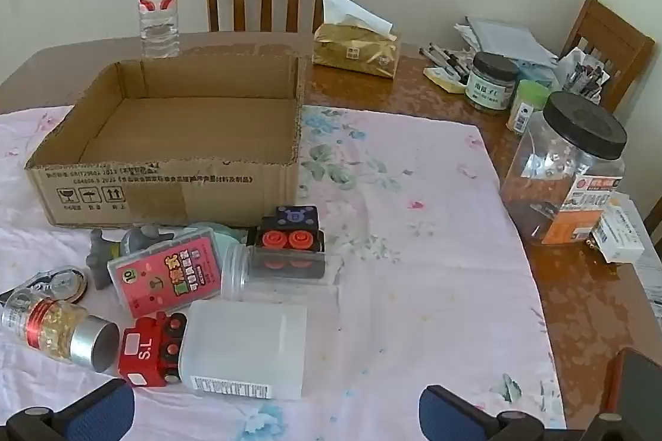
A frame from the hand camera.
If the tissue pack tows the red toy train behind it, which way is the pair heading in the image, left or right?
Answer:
right
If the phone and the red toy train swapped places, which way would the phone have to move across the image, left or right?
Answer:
left
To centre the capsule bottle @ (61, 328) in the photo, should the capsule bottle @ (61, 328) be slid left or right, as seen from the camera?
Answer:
right
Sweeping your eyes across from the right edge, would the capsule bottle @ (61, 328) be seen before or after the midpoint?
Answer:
after
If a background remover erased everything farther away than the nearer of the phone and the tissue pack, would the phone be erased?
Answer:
no
